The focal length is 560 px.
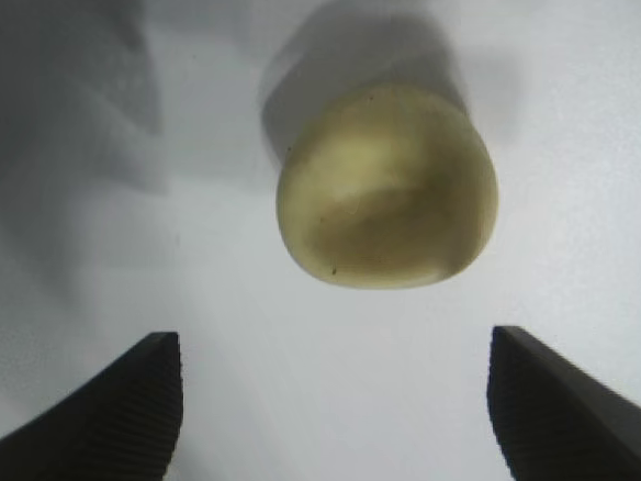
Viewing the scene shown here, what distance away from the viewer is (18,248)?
0.678ft

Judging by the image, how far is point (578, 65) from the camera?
15.7cm

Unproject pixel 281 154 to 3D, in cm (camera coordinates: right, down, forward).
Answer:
(-1.2, -2.7, 17.8)

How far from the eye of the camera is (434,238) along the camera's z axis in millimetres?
139

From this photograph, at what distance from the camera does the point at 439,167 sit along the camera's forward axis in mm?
134

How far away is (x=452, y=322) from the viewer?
20.0 centimetres

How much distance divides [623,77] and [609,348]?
93 mm

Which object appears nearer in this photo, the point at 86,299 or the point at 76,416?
the point at 76,416

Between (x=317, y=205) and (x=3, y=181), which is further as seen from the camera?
(x=3, y=181)

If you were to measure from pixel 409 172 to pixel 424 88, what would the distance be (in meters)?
0.042

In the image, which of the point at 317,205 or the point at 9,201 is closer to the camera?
the point at 317,205

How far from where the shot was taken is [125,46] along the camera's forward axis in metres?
0.169

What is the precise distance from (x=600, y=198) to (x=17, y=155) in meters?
0.189

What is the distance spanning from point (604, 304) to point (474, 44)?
0.098 meters

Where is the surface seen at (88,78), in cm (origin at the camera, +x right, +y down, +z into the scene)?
(-7.2, -5.0, 17.5)

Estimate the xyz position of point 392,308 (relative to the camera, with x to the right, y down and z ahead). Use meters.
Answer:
(0.026, 0.024, 0.200)

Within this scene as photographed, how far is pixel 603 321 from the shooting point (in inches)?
7.57

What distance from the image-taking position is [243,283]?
0.666 feet

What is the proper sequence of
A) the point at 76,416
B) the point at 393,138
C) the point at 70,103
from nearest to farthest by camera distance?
1. the point at 76,416
2. the point at 393,138
3. the point at 70,103

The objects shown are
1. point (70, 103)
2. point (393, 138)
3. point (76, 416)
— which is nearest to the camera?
point (76, 416)

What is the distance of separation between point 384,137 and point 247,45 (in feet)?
0.188

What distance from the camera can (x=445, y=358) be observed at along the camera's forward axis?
0.208 meters

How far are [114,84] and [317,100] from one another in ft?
0.208
